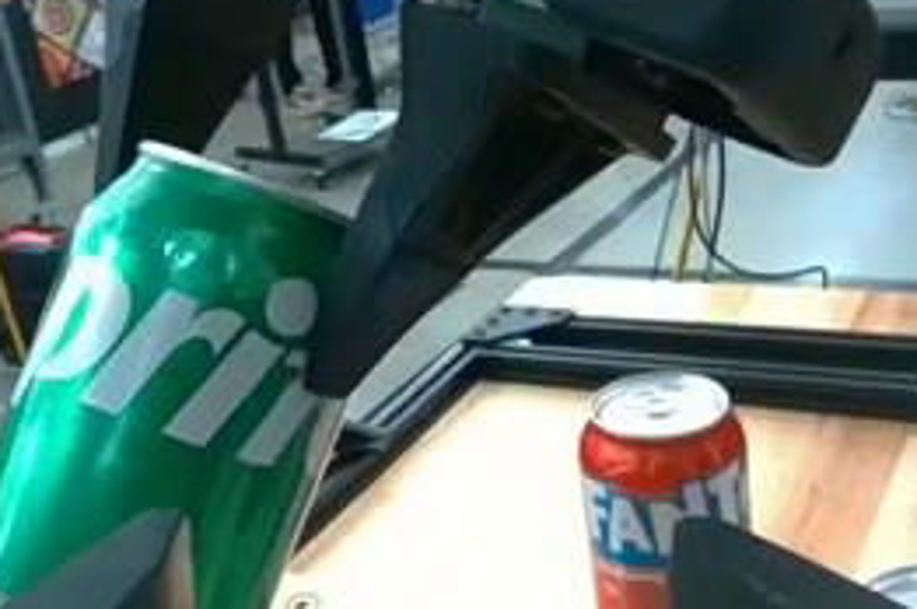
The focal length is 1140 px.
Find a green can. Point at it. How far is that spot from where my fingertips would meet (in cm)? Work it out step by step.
Where the fingertips would meet: pixel (433, 562), depth: about 11.0 cm
Green can: pixel (166, 418), depth: about 20.4 cm
Ahead = object depth - fingertip depth = 20.4 - 11.0 = 9.4 cm
Right of the fingertips: about -3.9 cm
Down from the fingertips: about -0.9 cm
Straight-line distance = sqrt(ahead^2 + right^2 + down^2) = sqrt(9.4^2 + (-3.9)^2 + (-0.9)^2) = 10.2 cm
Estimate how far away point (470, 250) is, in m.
0.211
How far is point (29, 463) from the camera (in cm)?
20.8
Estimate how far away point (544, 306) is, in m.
0.844
